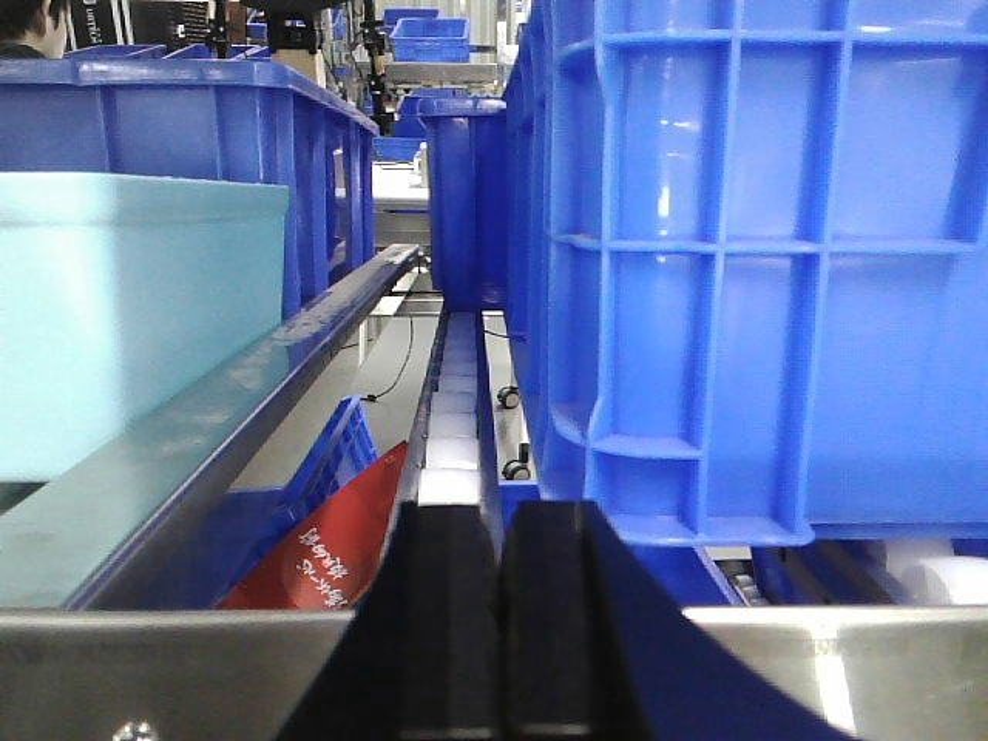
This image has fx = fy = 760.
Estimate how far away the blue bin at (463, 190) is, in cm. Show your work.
Actual size ≈ 17.1 cm
Endpoints: (462, 99), (465, 309)
Apparent size = √((465 − 462)² + (309 − 99)²) = 210 px
Distance from the camera = focal length × actual size / apparent size = 760 × 17.1 / 210 = 61.9 cm
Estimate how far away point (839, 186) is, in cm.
21.2
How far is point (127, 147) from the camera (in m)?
0.45
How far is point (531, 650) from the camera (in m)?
0.08
